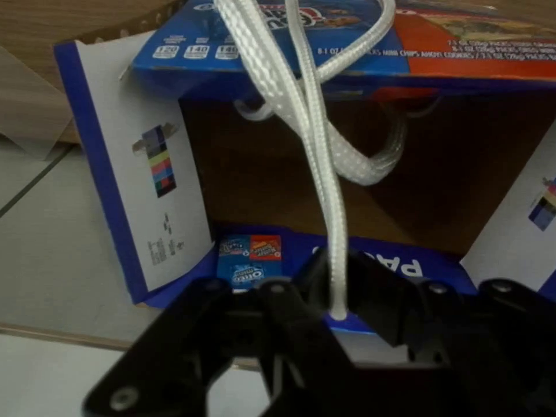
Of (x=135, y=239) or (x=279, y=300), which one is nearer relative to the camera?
(x=279, y=300)

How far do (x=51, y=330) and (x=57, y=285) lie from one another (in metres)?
0.042

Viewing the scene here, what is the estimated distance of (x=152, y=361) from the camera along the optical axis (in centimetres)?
9.3

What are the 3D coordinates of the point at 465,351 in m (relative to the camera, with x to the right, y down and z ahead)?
(0.041, 0.031, 0.094)

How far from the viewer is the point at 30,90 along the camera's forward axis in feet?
1.430

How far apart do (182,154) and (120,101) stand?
0.056m

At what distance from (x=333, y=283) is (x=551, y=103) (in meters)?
0.201

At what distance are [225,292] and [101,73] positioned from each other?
0.429 ft

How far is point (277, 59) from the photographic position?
166 mm

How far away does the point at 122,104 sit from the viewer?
20.8cm

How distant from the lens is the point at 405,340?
138 mm

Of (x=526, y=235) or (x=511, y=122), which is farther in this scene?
(x=511, y=122)

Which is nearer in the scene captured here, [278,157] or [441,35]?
[441,35]

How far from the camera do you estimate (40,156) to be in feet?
1.526

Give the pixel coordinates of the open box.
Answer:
[146,168]

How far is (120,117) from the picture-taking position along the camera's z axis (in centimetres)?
20.9

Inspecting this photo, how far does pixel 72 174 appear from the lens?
17.52 inches

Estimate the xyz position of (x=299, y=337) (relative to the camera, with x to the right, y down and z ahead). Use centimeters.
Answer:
(0.5, 2.9, 9.6)

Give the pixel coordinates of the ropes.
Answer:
[318, 127]
